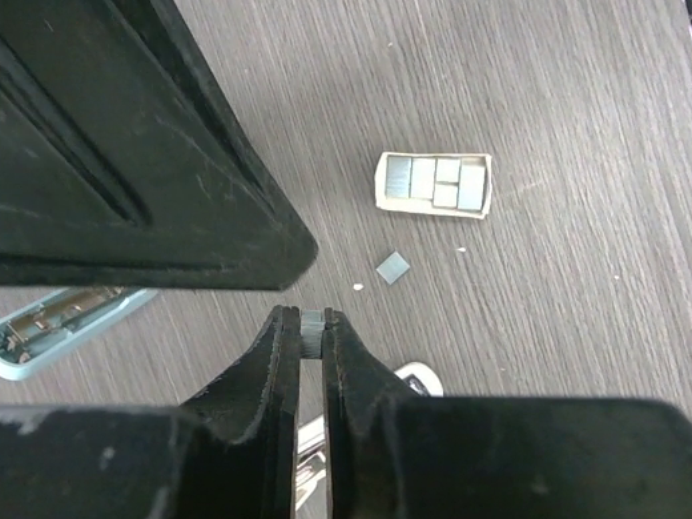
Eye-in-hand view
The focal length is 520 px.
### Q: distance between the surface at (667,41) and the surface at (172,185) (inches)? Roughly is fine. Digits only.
10

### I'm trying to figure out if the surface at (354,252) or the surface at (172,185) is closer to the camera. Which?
surface at (172,185)

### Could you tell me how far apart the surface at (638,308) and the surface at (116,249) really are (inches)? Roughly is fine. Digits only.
10

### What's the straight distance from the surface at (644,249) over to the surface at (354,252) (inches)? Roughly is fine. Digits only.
6

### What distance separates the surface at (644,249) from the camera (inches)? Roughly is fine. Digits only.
10

